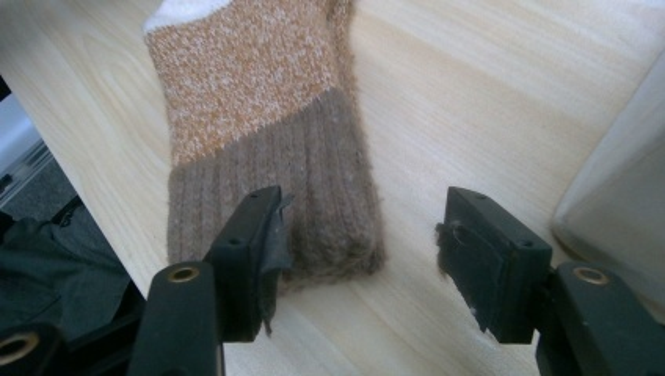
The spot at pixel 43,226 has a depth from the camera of 33.1 centimeters.
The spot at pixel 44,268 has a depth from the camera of 27.1 centimeters.
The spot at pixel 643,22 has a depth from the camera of 15.4 centimeters.
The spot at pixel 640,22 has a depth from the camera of 15.4 centimeters.
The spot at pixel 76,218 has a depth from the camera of 31.3 centimeters.
